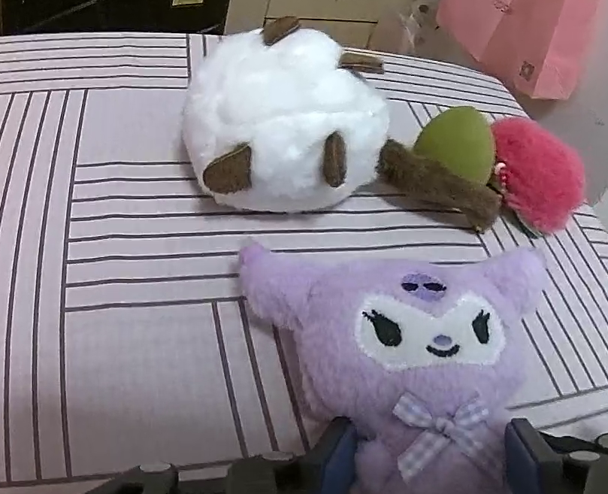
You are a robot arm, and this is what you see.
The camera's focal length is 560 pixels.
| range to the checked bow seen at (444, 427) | 5.4 inches |
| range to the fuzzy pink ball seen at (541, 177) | 9.6 inches |
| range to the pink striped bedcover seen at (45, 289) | 7.2 inches |
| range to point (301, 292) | 6.9 inches |
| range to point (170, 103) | 10.5 inches |
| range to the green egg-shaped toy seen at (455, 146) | 9.2 inches |
